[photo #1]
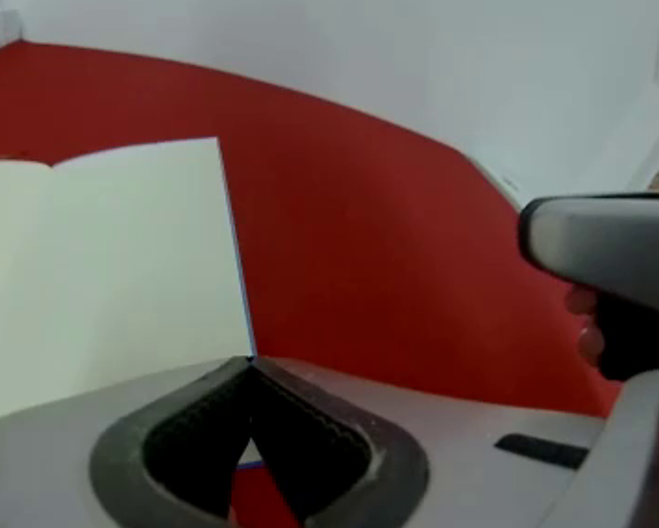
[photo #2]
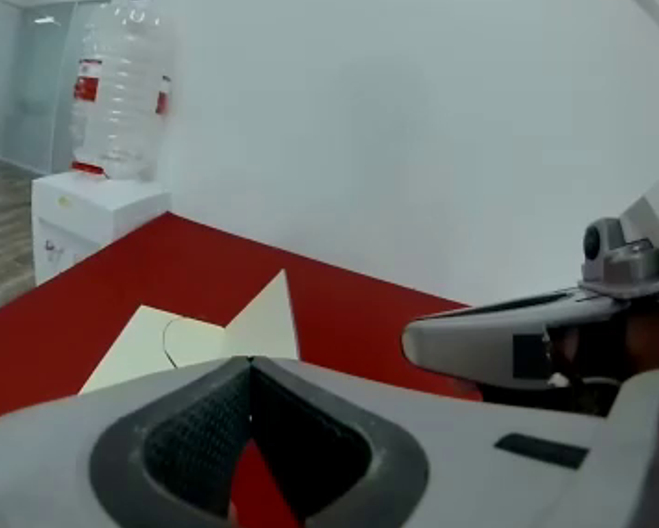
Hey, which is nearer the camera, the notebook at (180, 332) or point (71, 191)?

the notebook at (180, 332)

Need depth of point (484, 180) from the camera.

~809 mm

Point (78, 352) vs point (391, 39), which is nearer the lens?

point (78, 352)

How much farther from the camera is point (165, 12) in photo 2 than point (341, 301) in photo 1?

288 mm

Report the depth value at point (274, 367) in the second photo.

~103 mm

